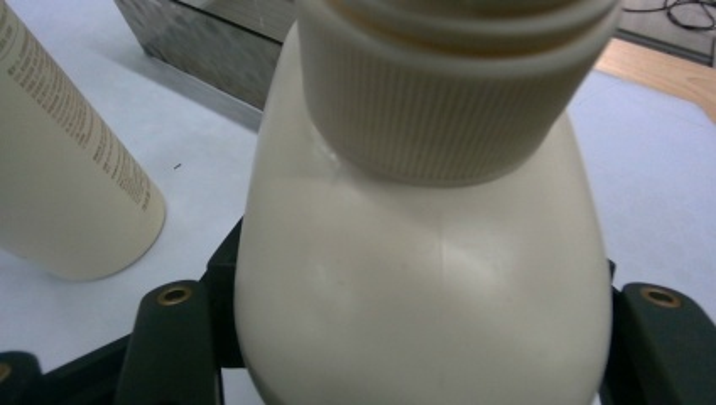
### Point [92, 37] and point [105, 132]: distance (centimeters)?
22.7cm

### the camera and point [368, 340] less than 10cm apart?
yes

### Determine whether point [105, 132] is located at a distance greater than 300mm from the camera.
no

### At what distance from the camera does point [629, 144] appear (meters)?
0.286m

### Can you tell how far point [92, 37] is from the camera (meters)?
0.340m

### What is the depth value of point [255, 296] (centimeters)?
6.8cm

